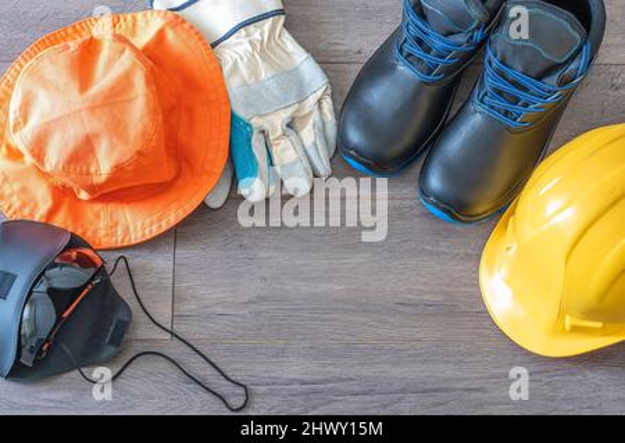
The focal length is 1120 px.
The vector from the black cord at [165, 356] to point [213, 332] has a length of 0.2 ft.
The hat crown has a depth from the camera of 4.1 ft.
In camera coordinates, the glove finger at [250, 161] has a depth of 4.3 ft.
